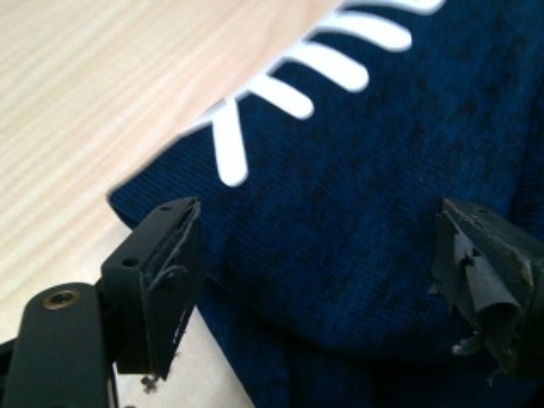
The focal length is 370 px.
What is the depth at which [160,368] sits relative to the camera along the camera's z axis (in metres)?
0.075

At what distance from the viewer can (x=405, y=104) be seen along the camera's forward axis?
126 mm

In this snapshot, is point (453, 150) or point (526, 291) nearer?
point (526, 291)

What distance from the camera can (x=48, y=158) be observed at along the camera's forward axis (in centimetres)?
18.1

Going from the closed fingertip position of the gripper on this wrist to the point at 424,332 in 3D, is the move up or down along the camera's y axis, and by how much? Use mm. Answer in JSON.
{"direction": "down", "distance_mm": 25}

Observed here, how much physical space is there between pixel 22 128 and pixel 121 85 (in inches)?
2.10

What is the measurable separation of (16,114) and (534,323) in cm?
23.5

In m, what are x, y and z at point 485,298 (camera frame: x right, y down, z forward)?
(0.043, 0.019, 0.073)

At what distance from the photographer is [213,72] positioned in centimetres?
20.3

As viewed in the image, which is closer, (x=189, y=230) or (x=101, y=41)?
(x=189, y=230)

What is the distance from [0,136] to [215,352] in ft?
0.519

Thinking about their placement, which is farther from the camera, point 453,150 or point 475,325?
point 453,150

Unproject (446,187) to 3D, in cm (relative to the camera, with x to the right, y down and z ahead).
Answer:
(4.8, -0.4, 9.9)

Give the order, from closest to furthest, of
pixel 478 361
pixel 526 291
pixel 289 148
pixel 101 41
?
pixel 526 291 < pixel 478 361 < pixel 289 148 < pixel 101 41

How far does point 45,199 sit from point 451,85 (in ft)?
0.576

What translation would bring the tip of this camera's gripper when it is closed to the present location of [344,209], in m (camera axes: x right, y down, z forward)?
(0.006, -0.006, -0.010)

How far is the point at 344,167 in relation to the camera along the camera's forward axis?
4.22 inches

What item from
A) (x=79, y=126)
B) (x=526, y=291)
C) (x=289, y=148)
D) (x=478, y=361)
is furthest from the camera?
(x=79, y=126)

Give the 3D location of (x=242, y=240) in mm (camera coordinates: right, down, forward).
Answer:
(-8, 10, 104)

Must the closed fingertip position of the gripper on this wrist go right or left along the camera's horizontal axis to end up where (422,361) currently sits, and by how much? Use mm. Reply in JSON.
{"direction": "right", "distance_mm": 25}

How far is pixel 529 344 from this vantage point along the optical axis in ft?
0.212

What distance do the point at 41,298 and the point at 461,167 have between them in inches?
4.03

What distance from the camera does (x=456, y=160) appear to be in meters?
0.101

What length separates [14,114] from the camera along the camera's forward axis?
19.7 cm

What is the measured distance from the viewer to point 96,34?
226 mm

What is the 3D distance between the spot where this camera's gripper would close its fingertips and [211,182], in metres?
0.035

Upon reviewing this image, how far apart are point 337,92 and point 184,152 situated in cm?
5.7
